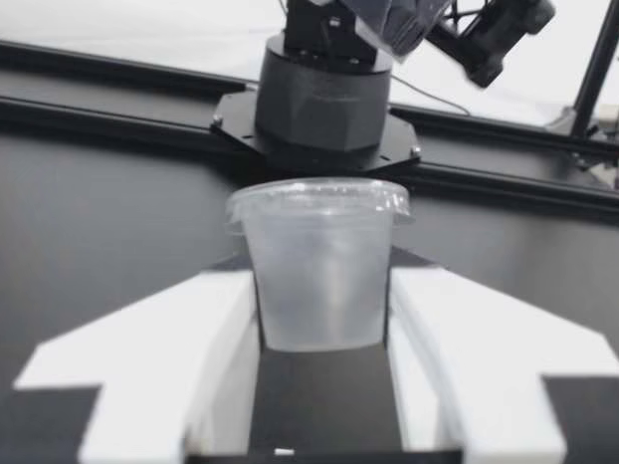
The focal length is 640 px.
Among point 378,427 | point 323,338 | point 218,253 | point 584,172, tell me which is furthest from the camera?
point 584,172

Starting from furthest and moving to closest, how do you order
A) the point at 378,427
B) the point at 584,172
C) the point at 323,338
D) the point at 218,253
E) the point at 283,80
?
the point at 584,172 → the point at 283,80 → the point at 218,253 → the point at 378,427 → the point at 323,338

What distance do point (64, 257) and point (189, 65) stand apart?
45.7 centimetres

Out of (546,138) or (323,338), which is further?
(546,138)

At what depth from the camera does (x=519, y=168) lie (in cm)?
65.3

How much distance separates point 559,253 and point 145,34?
0.605 meters

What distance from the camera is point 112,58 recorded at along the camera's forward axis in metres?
0.718

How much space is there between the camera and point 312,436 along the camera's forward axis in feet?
1.023

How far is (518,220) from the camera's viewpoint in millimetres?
545

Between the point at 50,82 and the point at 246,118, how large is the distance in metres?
0.229

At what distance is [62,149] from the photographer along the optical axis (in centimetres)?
53.8

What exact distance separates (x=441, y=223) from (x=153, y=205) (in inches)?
9.02

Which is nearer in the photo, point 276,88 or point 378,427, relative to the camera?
point 378,427

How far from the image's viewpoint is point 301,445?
0.306 metres

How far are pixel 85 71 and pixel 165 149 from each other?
8.22 inches

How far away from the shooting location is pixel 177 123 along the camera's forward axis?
574 millimetres

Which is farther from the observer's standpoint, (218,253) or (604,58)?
(604,58)

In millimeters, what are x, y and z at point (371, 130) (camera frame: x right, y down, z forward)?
(56, -91, 570)

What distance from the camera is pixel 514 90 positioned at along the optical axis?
815 millimetres

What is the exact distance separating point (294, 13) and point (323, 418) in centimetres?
36.2

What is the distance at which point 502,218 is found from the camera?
0.545m

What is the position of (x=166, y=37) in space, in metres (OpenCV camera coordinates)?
(-0.191, -0.260, 0.853)

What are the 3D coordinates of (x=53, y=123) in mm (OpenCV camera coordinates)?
(-226, -95, 566)
